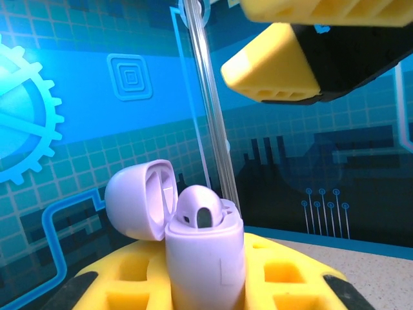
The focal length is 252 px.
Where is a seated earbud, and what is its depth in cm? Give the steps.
Location: (199, 212)
Edges: (177, 207), (222, 207)
Size in pixels = 222 − 177 = 45 px
Actual size ≈ 1.2 cm
Distance from the camera = focal length × actual size ÷ size in pixels = 252 × 1.2 ÷ 45 = 6.7 cm
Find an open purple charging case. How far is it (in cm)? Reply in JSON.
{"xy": [205, 255], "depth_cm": 6.0}
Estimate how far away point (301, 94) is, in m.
0.163
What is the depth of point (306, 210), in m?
0.745
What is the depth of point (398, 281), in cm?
49.9
